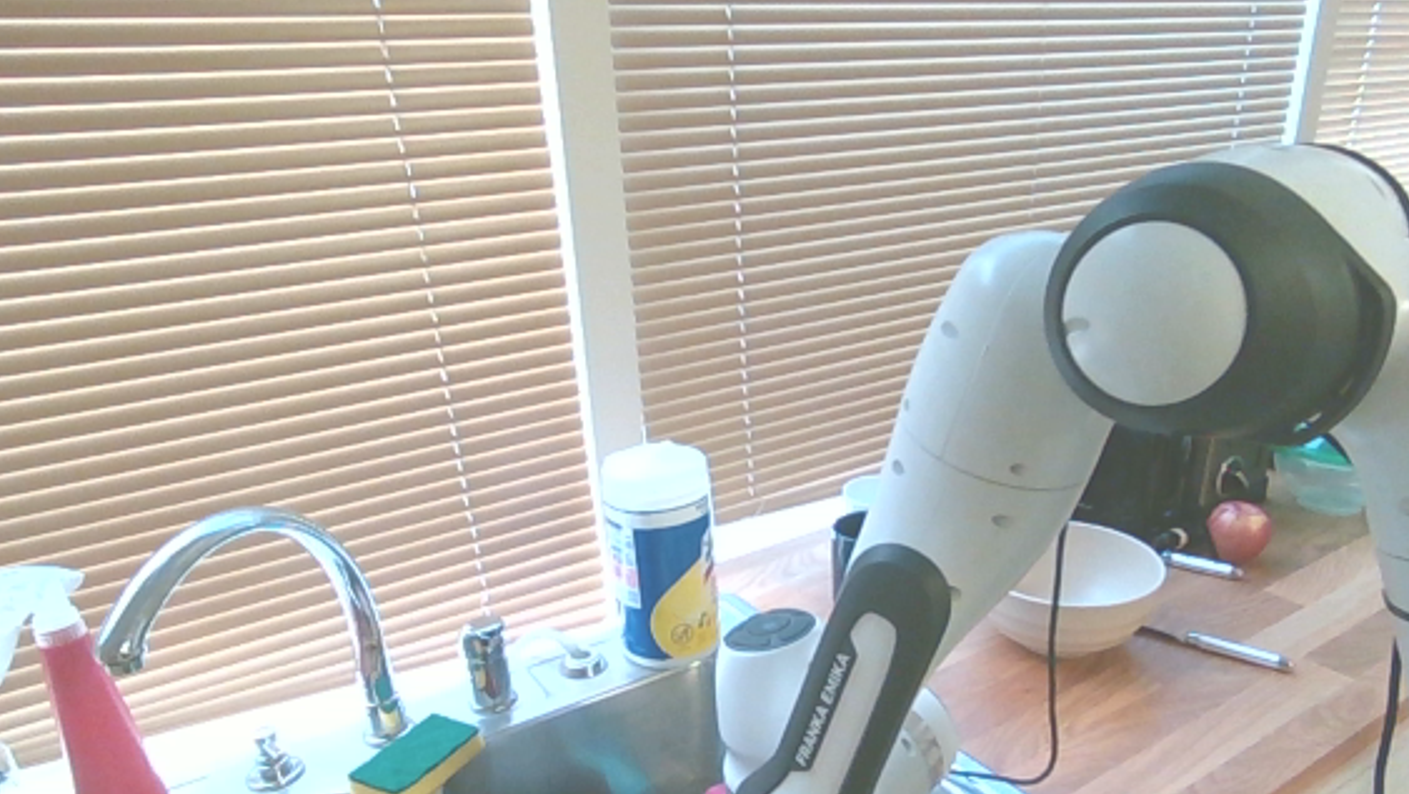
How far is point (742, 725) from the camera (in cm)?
71.2
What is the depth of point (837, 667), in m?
0.562
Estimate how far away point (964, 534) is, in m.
0.529
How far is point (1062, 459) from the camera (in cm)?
51.2
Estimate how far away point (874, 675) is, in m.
0.551
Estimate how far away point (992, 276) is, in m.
0.495
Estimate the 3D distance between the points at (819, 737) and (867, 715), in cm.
3.5
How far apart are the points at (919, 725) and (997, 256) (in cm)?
31.7
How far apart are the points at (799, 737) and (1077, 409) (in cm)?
24.3
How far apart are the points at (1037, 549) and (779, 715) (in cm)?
23.3
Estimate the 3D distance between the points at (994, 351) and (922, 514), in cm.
9.5
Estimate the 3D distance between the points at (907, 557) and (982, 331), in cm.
12.3
